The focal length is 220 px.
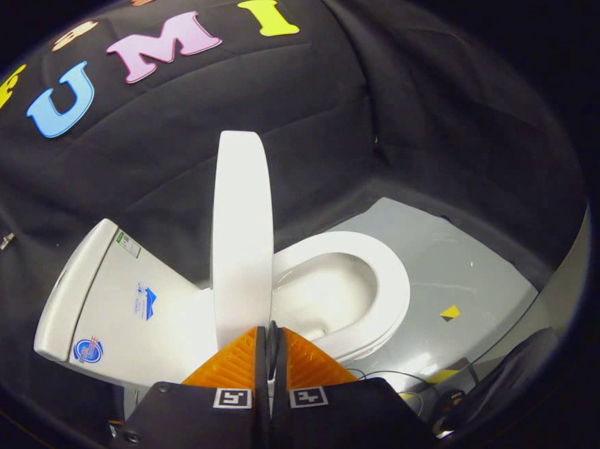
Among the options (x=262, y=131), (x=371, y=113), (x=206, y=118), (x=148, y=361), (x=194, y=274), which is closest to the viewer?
(x=148, y=361)

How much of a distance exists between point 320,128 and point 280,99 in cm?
21.2

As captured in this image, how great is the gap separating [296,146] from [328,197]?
344mm

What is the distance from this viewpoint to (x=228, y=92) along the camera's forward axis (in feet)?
1.947

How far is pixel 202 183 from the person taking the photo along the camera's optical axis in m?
0.760

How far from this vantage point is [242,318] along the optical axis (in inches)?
4.80

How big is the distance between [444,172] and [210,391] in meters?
1.064

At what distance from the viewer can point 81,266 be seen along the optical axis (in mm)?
208

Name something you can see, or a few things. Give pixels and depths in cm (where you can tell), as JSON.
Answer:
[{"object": "open white ceramic bowl", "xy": [345, 284]}, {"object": "glossy white plastic toilet lid", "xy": [241, 236], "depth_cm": 12.4}, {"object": "white tank", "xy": [112, 306], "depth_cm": 22.7}]

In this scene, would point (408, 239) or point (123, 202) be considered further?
point (408, 239)

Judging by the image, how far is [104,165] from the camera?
0.530m

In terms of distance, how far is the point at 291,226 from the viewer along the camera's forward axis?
1070mm

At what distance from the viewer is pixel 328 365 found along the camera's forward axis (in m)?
0.086

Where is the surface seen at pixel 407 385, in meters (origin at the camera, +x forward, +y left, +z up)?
(0.450, -0.364, -0.548)

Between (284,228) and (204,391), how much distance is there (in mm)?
1005

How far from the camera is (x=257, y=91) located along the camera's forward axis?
24.92 inches

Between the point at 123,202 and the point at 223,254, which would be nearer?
the point at 223,254

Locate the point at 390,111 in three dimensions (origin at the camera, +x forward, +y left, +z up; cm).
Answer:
(80.1, -41.0, 56.4)
